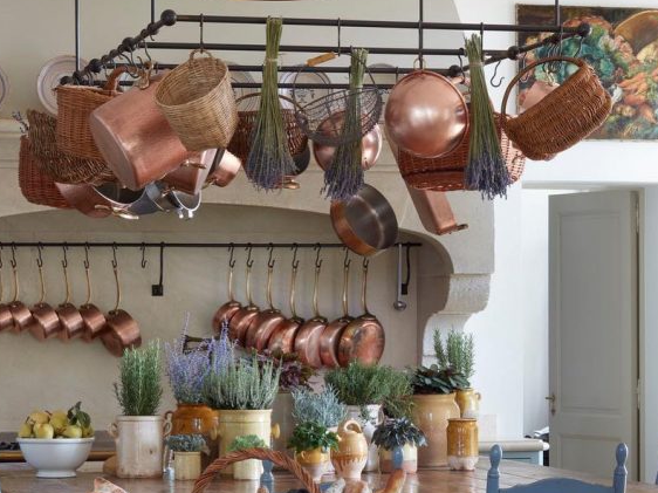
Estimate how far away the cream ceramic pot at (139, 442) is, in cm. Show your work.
Endpoints: (139, 415), (139, 479)
True size ≈ 20.3 cm
Size in the image = 479 - 415 = 64 px
Focal length ≈ 1750 px
Distance from the camera = focal length * true size / size in the image = 1750 * 20.3 / 64 = 555.1 cm
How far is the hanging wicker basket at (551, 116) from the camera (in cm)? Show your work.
Endpoints: (513, 146), (601, 83)
True size ≈ 25.3 cm
Size in the image = sqrt((601 - 513)^2 + (146 - 83)^2) = 108 px
Distance from the camera = focal length * true size / size in the image = 1750 * 25.3 / 108 = 410.0 cm
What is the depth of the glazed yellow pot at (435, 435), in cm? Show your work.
Endpoints: (434, 393), (436, 468)
True size ≈ 26.4 cm
Size in the image = sqrt((436 - 434)^2 + (468 - 393)^2) = 75 px
Distance from the camera = focal length * true size / size in the image = 1750 * 26.4 / 75 = 616.0 cm
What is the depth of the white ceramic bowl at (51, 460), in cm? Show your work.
Endpoints: (18, 446), (91, 447)
True size ≈ 23.8 cm
Size in the image = sqrt((91 - 18)^2 + (447 - 446)^2) = 73 px
Distance from the camera = focal length * true size / size in the image = 1750 * 23.8 / 73 = 570.5 cm
